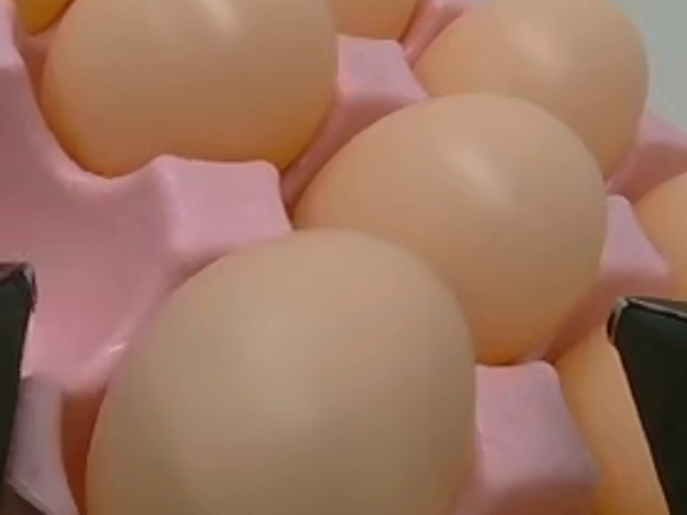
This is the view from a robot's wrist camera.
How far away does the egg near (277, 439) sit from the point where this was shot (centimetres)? 9.5
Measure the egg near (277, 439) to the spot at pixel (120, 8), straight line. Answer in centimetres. 7.0
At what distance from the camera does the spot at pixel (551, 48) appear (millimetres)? 168
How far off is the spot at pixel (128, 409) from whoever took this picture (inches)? 3.9
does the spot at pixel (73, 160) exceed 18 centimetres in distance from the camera No.
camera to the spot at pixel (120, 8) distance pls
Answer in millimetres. 134
